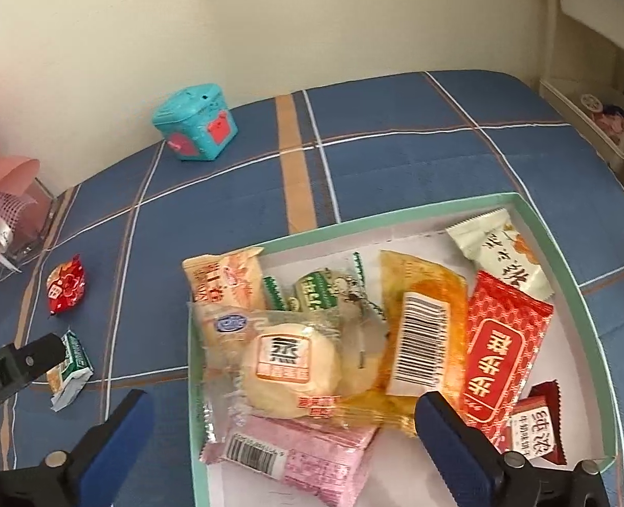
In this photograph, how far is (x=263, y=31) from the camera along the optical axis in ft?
1.200

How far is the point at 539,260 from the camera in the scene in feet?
0.704

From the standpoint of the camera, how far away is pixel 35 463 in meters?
0.186

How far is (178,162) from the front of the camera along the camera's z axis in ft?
1.319

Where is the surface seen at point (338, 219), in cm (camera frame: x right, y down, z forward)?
(2.4, -3.1, 28.6)

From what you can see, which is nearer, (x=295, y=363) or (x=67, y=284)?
(x=295, y=363)

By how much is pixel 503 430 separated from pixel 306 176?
0.283 meters

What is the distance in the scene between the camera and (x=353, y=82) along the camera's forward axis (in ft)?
1.430

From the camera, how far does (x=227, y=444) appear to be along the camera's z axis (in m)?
0.160

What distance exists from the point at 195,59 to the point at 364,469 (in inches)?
20.28

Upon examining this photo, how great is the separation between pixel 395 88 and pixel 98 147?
0.493 m

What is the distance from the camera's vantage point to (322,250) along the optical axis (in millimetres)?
259

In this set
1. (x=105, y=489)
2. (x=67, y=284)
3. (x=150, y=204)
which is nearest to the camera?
(x=105, y=489)

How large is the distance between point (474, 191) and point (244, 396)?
10.53 inches

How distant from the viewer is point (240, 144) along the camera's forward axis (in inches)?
15.36

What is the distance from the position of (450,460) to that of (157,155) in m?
0.510

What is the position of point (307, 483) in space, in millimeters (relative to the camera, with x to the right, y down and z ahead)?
(0, 127, 141)

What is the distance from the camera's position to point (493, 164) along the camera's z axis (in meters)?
0.290

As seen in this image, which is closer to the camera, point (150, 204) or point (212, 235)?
point (212, 235)

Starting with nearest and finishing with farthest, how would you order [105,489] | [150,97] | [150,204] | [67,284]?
[105,489] < [67,284] < [150,204] < [150,97]

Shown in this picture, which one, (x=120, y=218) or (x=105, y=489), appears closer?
(x=105, y=489)

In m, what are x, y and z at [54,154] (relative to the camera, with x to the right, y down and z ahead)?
(-0.463, -0.207, 0.417)

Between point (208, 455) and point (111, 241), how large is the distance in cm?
29.6
